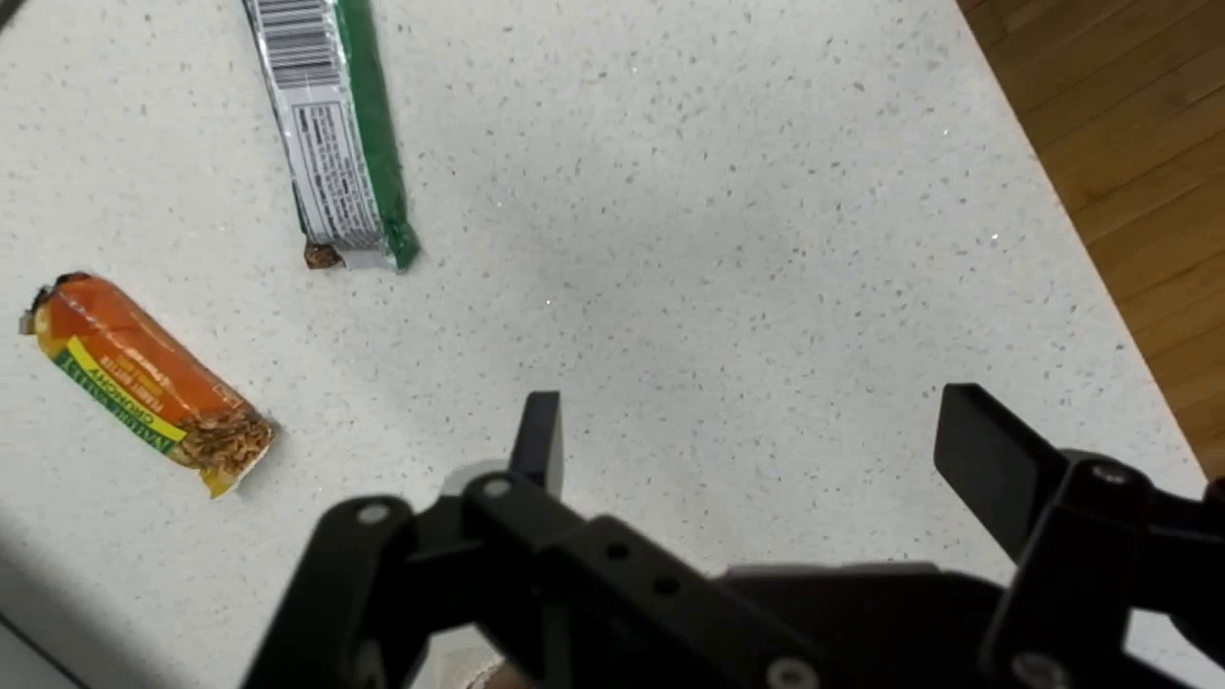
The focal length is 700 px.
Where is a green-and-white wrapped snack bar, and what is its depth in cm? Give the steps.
Location: (336, 135)
Endpoints: (282, 143), (393, 121)
Span in the image = √((393 − 282)² + (143 − 121)²) = 113 px
Physical span ≈ 4.4 cm
Depth = focal length × physical span / span in the image = 700 × 4.4 / 113 = 27.3 cm
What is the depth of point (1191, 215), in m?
0.95
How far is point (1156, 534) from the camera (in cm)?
10.6
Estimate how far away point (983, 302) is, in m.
0.29
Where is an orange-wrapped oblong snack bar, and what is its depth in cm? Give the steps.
Location: (149, 379)
Endpoints: (42, 287), (250, 469)
Span in the image = √((250 − 42)² + (469 − 287)²) = 276 px
Physical span ≈ 12.9 cm
Depth = focal length × physical span / span in the image = 700 × 12.9 / 276 = 32.7 cm
